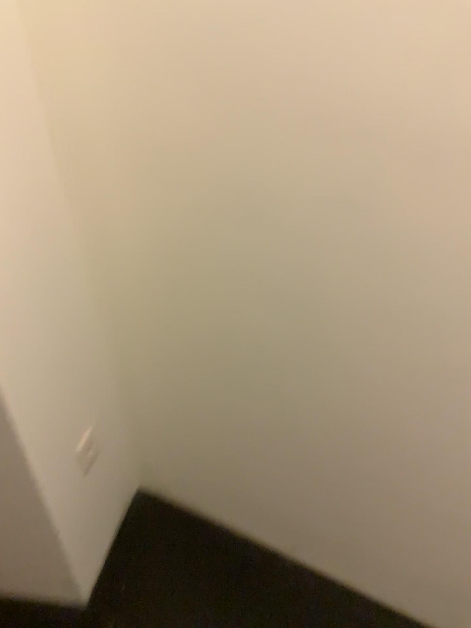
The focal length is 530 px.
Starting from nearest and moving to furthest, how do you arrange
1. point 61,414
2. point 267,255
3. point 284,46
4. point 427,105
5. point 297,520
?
point 427,105
point 284,46
point 267,255
point 61,414
point 297,520

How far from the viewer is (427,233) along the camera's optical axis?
0.79 m

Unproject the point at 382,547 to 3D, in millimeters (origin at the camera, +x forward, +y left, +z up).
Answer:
(1192, -335, -541)

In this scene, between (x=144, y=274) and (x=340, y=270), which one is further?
(x=144, y=274)

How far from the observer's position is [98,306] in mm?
1326

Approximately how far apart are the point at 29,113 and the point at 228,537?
120cm

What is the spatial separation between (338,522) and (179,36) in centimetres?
107

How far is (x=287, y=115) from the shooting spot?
2.68ft

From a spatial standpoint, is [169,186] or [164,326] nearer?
[169,186]

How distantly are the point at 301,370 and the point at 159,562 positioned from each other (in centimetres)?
77

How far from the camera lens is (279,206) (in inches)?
35.7

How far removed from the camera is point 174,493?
1.58 m

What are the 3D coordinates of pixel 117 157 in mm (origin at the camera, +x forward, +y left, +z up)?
(1055, 233, 300)

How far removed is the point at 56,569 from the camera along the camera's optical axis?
1289 mm

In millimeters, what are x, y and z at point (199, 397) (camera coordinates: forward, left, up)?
(1295, 88, -221)

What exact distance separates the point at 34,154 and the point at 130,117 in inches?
9.0

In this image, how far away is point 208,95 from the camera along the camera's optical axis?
876 mm

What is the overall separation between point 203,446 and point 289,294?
587 mm

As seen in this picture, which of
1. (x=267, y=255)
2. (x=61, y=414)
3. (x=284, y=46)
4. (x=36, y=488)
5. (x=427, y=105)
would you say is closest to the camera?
(x=427, y=105)

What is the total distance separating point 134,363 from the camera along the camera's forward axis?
1386 mm

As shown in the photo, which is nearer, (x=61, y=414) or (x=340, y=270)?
(x=340, y=270)

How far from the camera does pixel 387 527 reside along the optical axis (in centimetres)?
115

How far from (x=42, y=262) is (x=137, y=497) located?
868 mm
